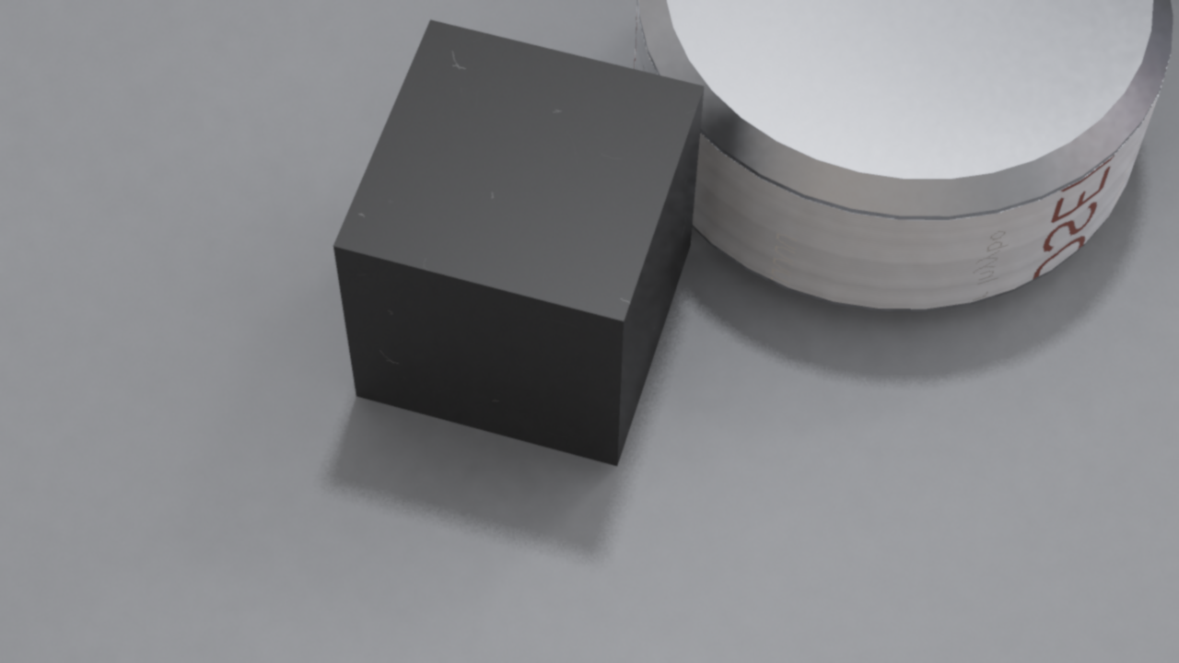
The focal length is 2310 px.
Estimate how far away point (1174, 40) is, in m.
0.403
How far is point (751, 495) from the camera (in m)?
0.356
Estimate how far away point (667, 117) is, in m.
0.340
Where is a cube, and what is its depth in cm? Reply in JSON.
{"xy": [519, 239], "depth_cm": 32.9}
